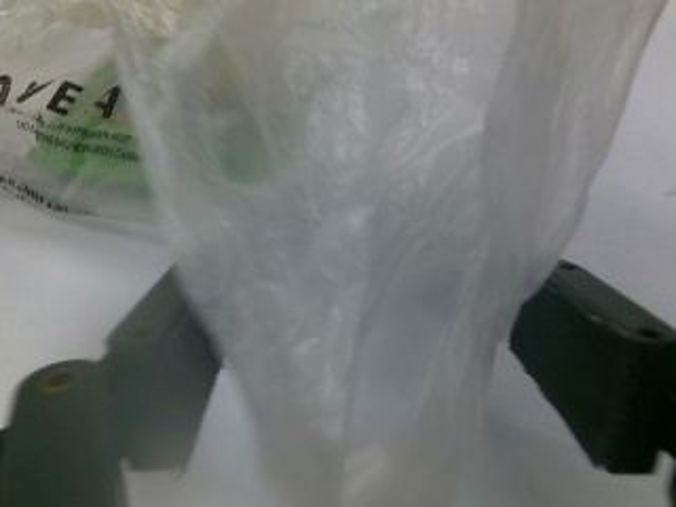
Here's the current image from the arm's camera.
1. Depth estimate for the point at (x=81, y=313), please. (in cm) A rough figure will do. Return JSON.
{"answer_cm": 16}
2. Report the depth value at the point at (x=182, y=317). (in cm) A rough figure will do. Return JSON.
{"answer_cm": 7}
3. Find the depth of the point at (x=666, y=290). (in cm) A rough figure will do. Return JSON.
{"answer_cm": 13}
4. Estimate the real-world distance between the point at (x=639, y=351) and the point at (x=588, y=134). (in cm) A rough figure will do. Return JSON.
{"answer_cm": 12}
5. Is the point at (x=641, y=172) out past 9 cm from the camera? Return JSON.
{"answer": true}
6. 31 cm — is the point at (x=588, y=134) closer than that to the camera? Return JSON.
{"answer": true}
